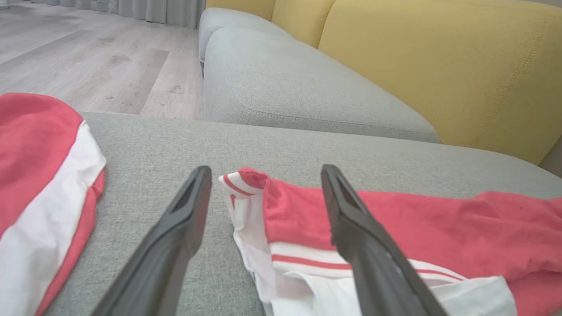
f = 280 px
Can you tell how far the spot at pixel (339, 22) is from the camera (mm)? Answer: 1394 mm
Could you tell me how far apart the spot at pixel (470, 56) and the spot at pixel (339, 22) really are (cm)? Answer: 82.5 cm
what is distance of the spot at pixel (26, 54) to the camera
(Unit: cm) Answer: 138.9 cm
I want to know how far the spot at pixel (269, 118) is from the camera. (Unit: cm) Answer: 55.8 cm
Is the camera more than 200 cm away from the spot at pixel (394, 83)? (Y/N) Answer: N
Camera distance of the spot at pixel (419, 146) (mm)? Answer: 472 mm
